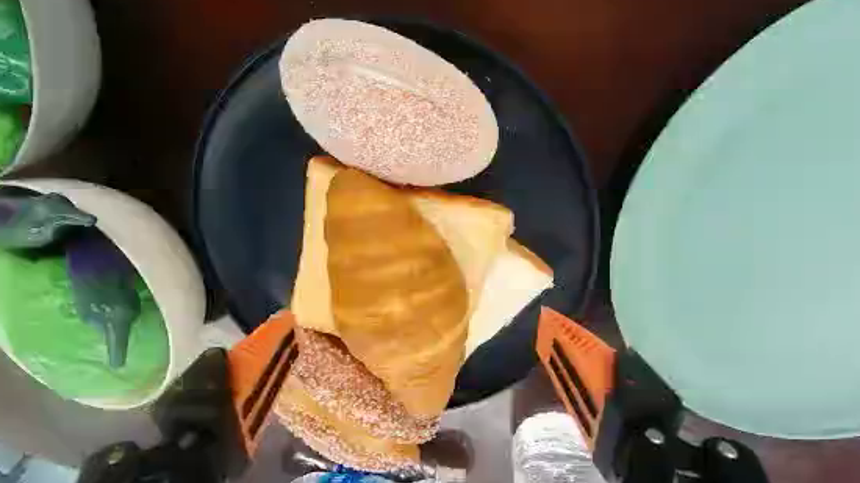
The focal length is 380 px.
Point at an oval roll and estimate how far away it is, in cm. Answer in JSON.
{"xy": [391, 100], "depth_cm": 15.6}
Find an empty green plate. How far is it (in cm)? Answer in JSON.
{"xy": [777, 225], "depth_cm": 19.5}
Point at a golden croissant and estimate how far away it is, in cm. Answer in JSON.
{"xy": [397, 274], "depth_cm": 16.7}
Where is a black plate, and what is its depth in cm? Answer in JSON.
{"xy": [250, 200], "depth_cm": 24.4}
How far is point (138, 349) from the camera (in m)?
0.221
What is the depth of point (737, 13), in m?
0.170
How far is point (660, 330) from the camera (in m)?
0.221
